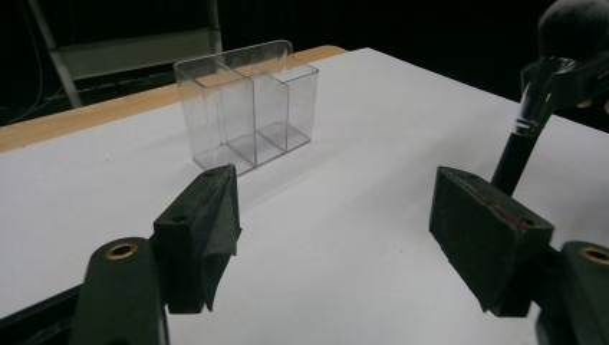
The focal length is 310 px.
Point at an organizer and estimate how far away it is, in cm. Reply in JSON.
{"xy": [247, 108], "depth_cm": 27.6}
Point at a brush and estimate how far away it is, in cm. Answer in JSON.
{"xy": [524, 135], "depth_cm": 20.6}
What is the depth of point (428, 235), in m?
0.28
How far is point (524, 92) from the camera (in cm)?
20.7
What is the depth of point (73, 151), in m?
0.33
